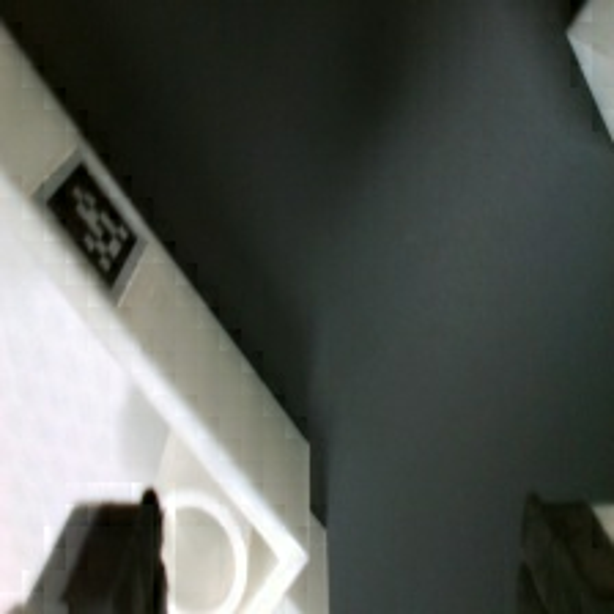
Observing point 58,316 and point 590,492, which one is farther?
point 590,492

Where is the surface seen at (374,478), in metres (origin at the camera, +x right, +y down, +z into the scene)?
(0.024, 0.038, 0.167)

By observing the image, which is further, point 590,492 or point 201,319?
point 590,492

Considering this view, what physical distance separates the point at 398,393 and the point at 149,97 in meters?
0.101

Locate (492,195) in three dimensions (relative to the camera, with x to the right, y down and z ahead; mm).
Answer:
(58, -19, 139)

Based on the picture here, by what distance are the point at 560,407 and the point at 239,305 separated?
119 mm

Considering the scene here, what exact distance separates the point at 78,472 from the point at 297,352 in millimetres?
88

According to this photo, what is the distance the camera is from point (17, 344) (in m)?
0.150

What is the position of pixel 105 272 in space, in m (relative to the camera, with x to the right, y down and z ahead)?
(-0.057, -0.005, 0.121)

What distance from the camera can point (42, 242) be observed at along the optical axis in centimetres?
11.2

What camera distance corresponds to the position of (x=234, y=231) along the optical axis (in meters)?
0.142

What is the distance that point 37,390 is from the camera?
0.155m

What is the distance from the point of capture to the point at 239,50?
0.127m

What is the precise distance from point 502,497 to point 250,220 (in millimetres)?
115

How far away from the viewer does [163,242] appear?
14.2cm

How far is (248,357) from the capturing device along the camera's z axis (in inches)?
6.05

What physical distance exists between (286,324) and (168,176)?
4.7 centimetres

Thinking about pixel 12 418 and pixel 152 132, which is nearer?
pixel 152 132

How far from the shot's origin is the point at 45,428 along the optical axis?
159 millimetres

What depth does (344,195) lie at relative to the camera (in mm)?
139

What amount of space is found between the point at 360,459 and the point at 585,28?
4.17 inches
